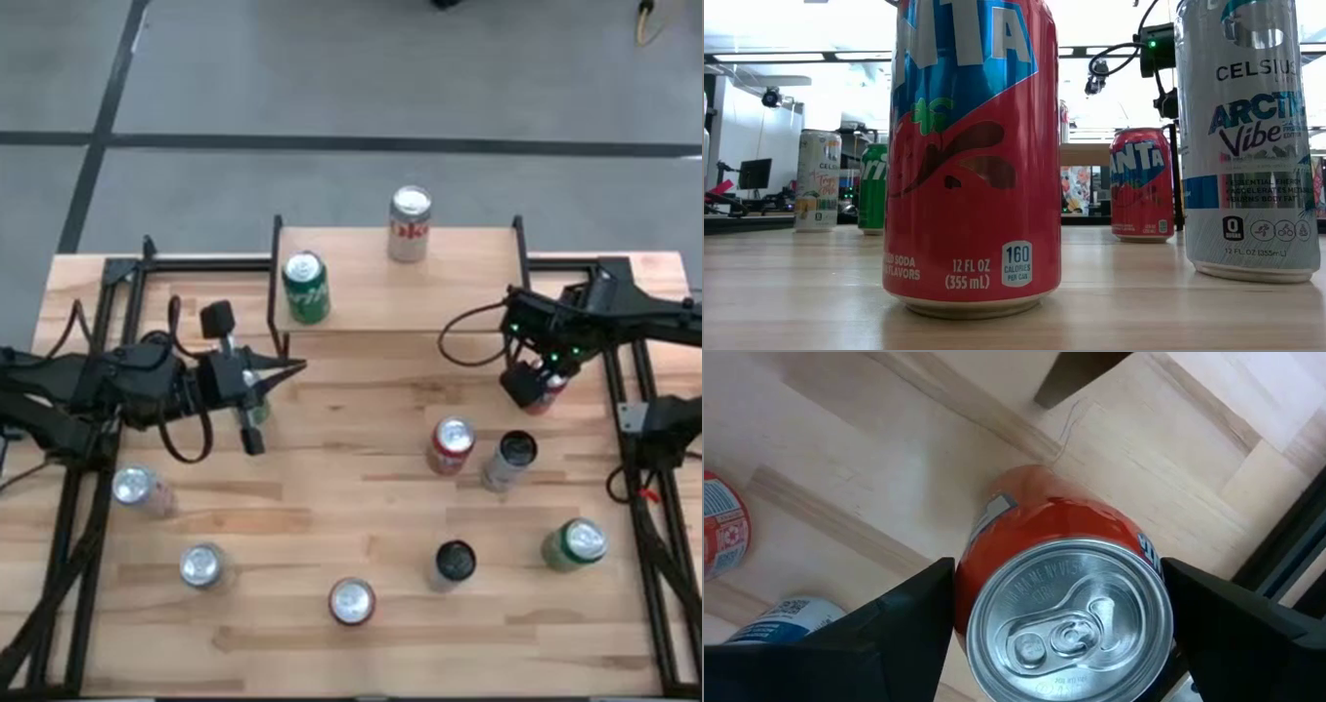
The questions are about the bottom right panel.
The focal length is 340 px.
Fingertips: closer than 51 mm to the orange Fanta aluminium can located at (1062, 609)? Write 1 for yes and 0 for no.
1
